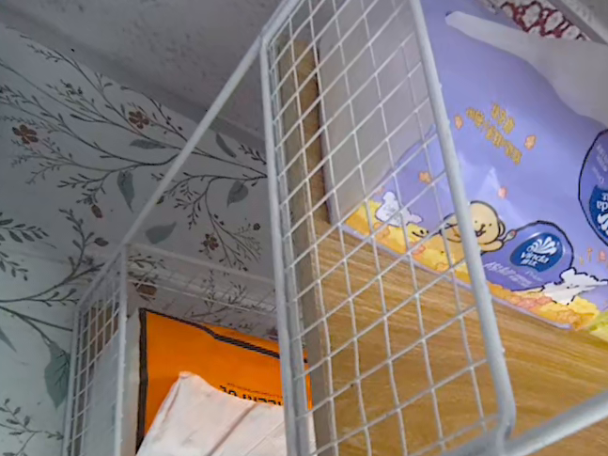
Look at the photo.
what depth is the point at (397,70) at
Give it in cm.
20.6 cm
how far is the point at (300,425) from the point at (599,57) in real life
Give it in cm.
16.7 cm
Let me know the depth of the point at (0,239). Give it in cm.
43.3 cm
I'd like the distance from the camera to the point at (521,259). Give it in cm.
22.3 cm
